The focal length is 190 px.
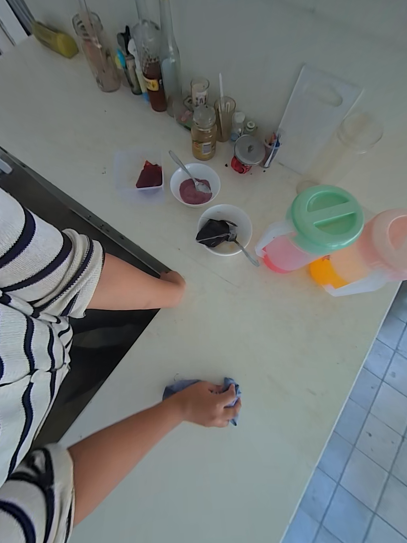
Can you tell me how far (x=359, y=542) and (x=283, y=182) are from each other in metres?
1.783

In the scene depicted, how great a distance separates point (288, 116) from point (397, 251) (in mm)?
441

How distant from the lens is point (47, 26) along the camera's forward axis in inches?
28.13

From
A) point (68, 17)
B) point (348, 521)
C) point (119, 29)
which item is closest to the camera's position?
point (119, 29)

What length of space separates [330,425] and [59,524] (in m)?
0.516

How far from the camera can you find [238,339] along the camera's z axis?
50.3cm

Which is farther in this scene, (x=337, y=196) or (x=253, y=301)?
(x=253, y=301)

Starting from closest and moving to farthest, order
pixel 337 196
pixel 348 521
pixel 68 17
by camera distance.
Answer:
pixel 337 196 < pixel 68 17 < pixel 348 521

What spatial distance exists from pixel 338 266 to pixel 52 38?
1.300m

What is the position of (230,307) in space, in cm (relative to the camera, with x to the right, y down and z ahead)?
(7.2, 9.8, 51.9)

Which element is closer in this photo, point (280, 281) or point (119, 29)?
point (280, 281)

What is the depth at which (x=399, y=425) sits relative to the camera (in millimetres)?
1073

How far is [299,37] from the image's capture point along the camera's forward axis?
0.397 meters

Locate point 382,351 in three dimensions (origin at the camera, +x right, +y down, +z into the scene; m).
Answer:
(1.091, 0.484, 1.175)

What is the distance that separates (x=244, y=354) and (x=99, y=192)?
25.78 inches

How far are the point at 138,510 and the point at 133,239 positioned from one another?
0.723 metres

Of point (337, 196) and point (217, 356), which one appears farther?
point (217, 356)

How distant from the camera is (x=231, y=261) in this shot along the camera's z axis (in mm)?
542

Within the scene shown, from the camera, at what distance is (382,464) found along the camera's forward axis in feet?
3.420

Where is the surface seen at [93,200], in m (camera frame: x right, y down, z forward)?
(-0.351, -0.227, 0.595)

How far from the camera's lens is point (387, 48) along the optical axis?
34.6 cm

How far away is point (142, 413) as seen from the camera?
1.223 feet

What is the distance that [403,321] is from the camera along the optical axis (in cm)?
128.5
